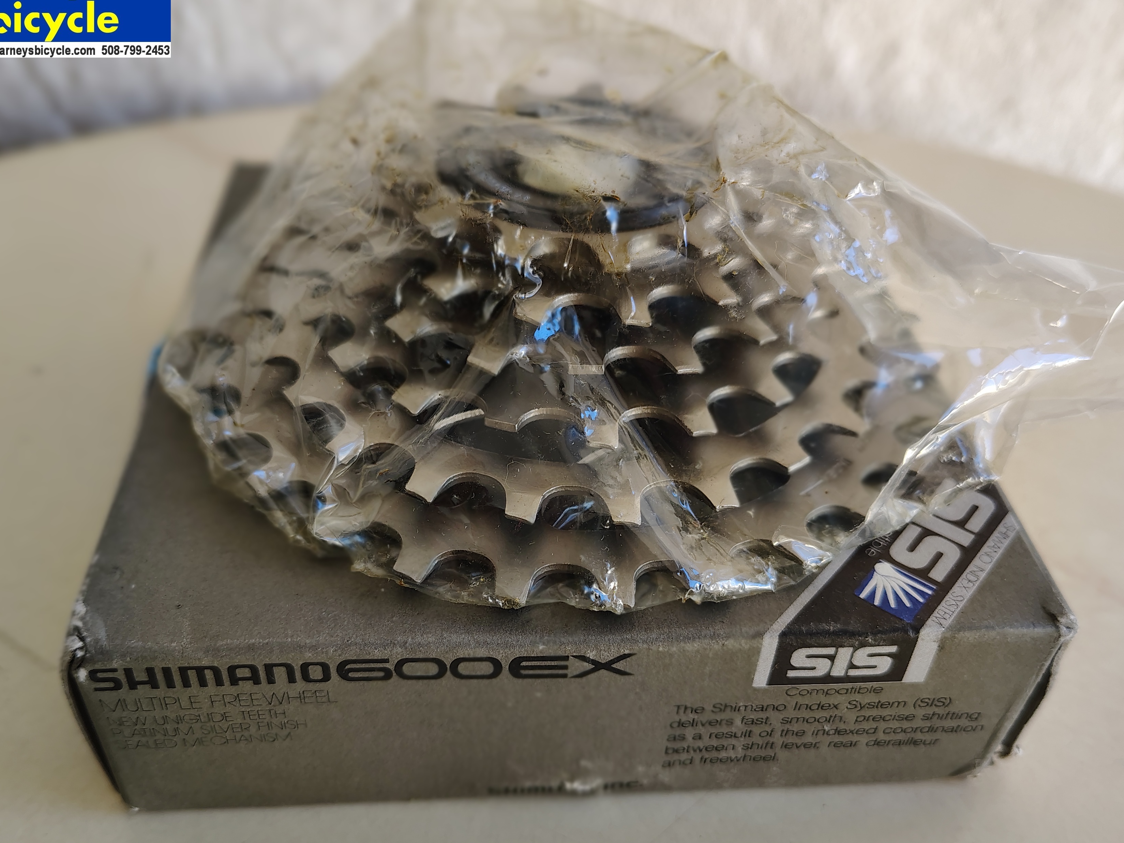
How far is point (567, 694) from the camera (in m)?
0.156
